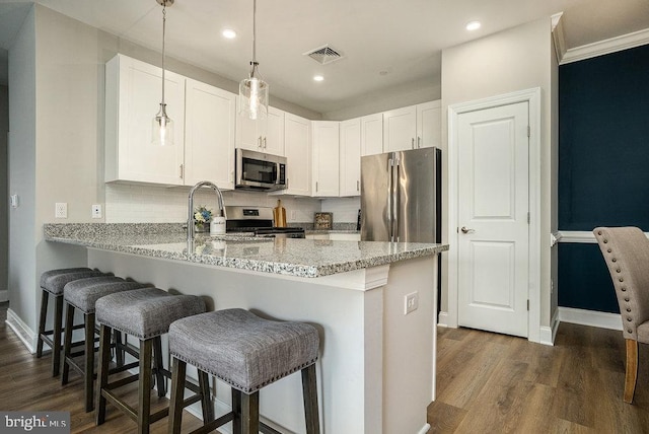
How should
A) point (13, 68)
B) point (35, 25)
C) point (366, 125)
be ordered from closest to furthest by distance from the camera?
1. point (35, 25)
2. point (13, 68)
3. point (366, 125)

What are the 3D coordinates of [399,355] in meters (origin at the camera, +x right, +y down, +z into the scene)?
(0.31, 0.58, 1.43)

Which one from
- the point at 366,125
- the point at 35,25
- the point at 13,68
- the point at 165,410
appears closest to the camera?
the point at 165,410

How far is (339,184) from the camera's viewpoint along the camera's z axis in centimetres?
455

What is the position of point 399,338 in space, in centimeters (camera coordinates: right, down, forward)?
(31, 50, 142)

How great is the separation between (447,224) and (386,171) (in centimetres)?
82

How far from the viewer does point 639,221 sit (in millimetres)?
3100

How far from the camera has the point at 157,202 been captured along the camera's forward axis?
3.31 metres

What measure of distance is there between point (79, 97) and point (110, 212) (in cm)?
96

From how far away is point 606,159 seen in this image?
3246 millimetres

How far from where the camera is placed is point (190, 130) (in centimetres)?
323

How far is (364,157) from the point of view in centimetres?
376

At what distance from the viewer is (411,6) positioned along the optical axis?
261 cm

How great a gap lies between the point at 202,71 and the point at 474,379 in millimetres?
3781

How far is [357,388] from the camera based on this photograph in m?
1.21

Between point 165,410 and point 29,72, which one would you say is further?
point 29,72

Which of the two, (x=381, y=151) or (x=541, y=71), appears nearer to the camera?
(x=541, y=71)

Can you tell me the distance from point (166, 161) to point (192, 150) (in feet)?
0.95

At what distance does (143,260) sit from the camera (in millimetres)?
2223

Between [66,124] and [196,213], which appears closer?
[66,124]

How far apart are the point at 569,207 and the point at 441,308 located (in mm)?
1645

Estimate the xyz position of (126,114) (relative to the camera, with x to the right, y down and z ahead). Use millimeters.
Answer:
(-1604, -833, 2770)

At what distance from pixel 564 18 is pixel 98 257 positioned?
14.1 ft
